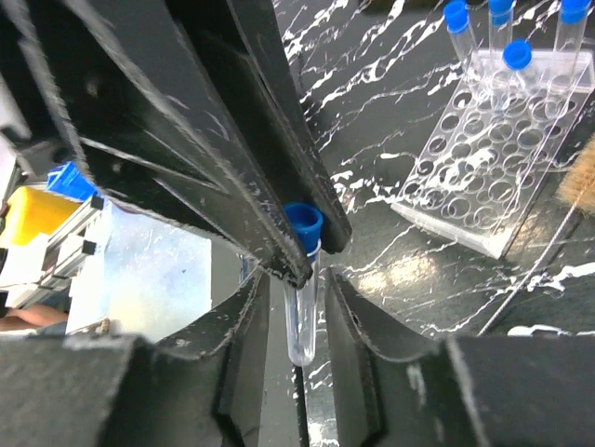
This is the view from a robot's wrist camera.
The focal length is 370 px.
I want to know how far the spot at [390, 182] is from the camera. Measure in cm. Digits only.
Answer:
32.1
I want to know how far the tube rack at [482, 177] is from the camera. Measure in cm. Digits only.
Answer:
26.8
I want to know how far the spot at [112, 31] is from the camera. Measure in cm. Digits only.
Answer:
7.4
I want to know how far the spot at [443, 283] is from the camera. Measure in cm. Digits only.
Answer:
26.5
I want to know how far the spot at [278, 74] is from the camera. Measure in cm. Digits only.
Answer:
10.5
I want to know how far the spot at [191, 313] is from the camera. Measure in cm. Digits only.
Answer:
45.2
